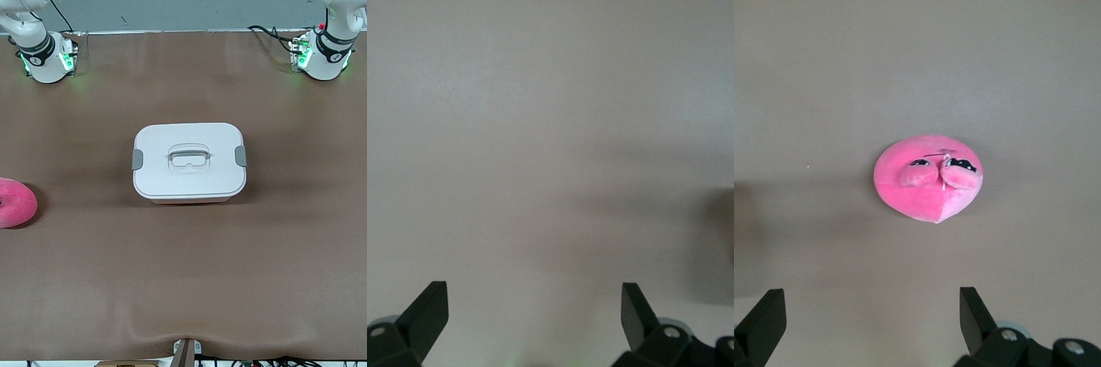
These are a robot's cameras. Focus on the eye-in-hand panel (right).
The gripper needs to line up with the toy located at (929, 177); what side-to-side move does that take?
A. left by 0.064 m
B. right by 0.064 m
B. right by 0.064 m
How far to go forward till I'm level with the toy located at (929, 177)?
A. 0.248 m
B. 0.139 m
A. 0.248 m
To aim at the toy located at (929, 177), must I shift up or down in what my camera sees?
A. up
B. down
A. up
